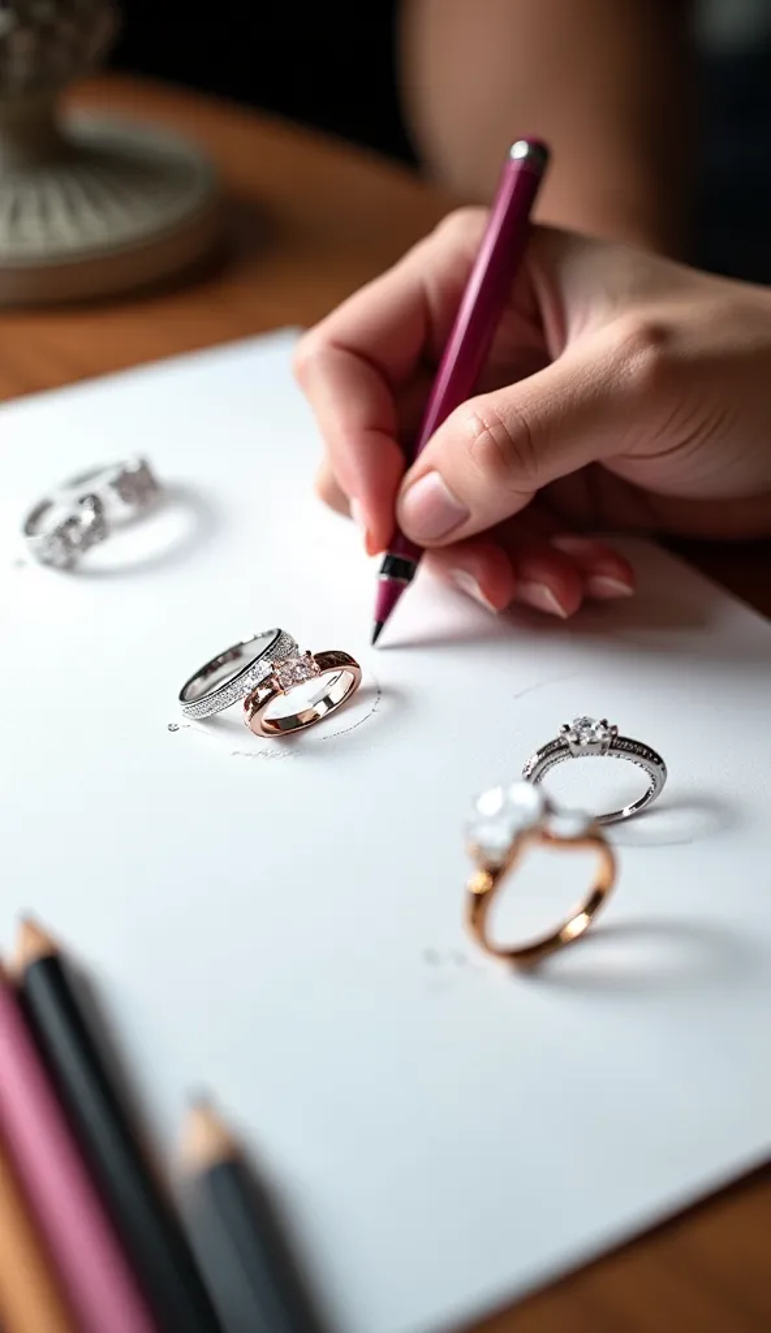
Quick one: is the ring with gemstone seen at (x=505, y=850) under 50 millimeters wide? (Y/N)
Answer: Y
When you look at this photo, can you tell me which of the two, the rose gold band seen at (x=569, y=927) or the magenta pencil seen at (x=469, y=335), is positioned farther away from the camera that took it? Answer in a sentence.
Answer: The farther one is the magenta pencil.
Work out how far the ring with gemstone seen at (x=505, y=850) is from the camera's viewpoint. (Unit: mm) Answer in a sentence.
Answer: That's 312 millimeters.
Planning a pinch grasp on the silver ring seen at (x=598, y=746): how wide is it? (Unit: mm) Answer in a sentence.
Answer: That'd be about 22 millimeters.
Check whether the rose gold band seen at (x=569, y=927) measures more than 40 millimeters from side to side. (Y/N)
Answer: N
Work out how far the silver ring seen at (x=598, y=746) is from the camera's viewpoint. (Unit: mm) Answer in a sentence.
Answer: That's 354 millimeters.
Find the true width of the magenta pencil seen at (x=469, y=335). (Unit: mm) Tell me briefly.
Answer: Something like 8 millimeters.
